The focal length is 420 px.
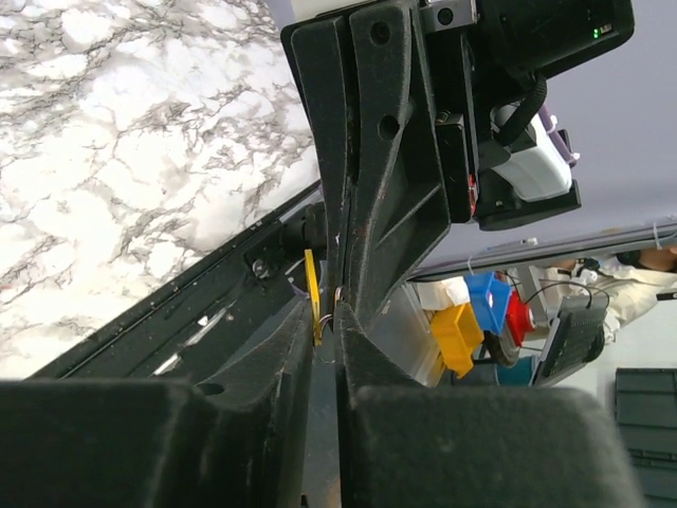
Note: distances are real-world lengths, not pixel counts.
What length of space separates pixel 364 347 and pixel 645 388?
2905 millimetres

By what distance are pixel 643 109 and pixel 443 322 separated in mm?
621

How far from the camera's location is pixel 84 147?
1.667ft

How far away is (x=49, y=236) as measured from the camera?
0.465 metres

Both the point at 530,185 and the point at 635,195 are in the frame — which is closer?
the point at 530,185

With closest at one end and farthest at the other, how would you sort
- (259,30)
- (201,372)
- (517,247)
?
(201,372), (259,30), (517,247)

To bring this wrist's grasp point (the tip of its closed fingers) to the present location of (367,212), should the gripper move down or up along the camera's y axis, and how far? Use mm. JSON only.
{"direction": "up", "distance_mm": 37}

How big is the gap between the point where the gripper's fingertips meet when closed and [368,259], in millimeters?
28

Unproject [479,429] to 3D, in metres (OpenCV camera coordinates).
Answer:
(0.011, 0.013, 0.032)

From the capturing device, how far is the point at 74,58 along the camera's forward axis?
0.516 m

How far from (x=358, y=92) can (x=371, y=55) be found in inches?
0.67

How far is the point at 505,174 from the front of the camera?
1.344 feet

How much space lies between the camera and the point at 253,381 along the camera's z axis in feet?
0.259

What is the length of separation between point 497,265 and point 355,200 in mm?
776

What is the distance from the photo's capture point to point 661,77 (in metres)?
0.609

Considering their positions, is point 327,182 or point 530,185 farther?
point 530,185

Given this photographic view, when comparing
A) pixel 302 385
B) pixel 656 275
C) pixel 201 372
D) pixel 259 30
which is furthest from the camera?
pixel 656 275

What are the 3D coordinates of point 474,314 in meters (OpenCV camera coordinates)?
(0.370, 0.155, 1.149)

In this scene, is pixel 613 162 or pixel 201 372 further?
pixel 613 162

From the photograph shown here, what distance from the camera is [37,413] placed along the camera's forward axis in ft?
0.107

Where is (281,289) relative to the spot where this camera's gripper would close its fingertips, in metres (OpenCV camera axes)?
(-0.097, 0.034, 0.573)

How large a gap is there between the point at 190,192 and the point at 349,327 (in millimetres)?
561

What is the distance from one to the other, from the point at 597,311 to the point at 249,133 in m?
0.787

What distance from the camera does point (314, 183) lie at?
32.98 inches

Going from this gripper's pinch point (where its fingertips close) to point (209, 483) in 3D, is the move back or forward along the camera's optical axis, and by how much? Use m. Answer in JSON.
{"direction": "back", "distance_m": 0.101}

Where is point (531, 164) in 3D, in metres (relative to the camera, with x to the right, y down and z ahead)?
(0.177, -0.088, 0.382)

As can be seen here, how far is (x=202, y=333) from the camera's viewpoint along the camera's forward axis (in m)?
0.593
